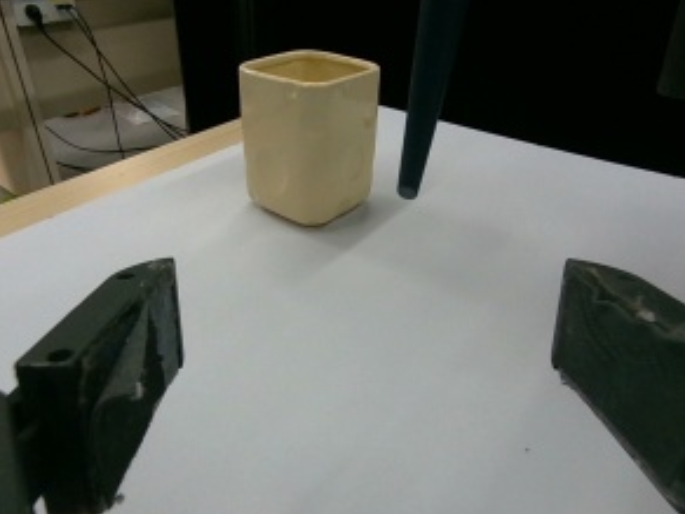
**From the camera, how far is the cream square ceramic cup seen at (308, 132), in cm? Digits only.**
34.3

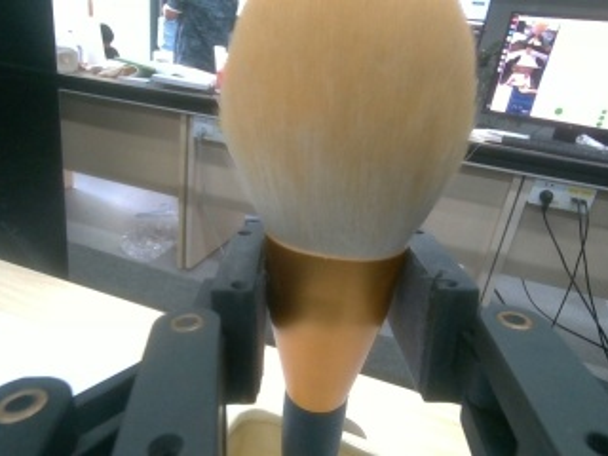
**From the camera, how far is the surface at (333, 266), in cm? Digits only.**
8.3

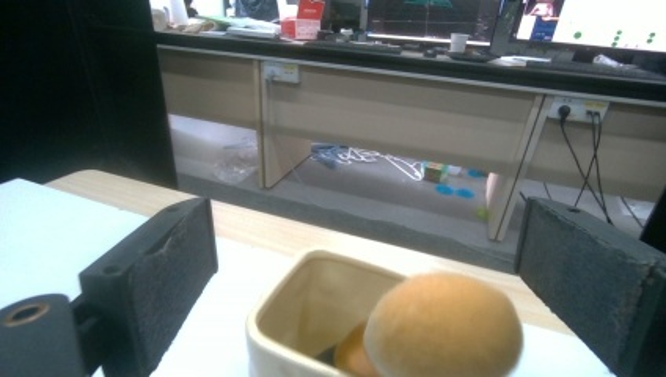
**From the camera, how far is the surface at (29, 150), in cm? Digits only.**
116.6

